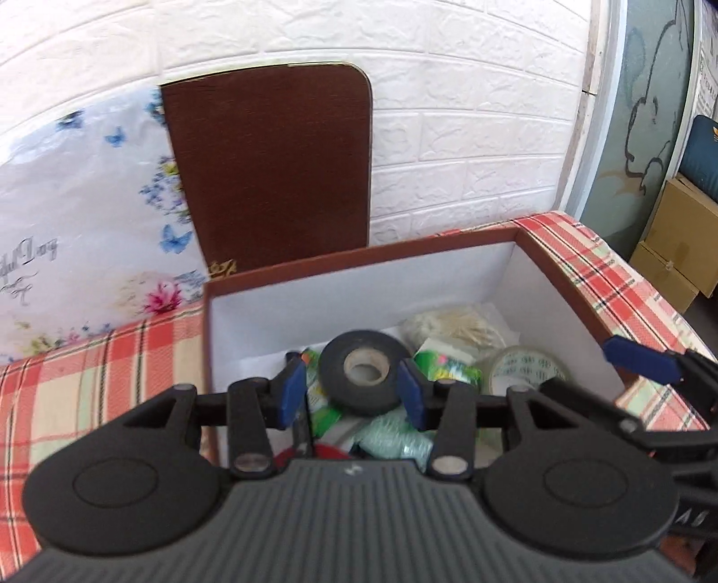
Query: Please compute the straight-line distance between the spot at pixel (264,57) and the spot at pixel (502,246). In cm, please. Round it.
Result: ~29 centimeters
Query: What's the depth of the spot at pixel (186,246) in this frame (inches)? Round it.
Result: ~13 inches
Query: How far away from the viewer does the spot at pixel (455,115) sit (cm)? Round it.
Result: ~39 centimeters
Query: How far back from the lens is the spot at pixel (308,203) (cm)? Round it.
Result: ~36 centimeters
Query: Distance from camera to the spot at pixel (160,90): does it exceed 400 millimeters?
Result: no
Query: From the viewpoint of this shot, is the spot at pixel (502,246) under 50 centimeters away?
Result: yes
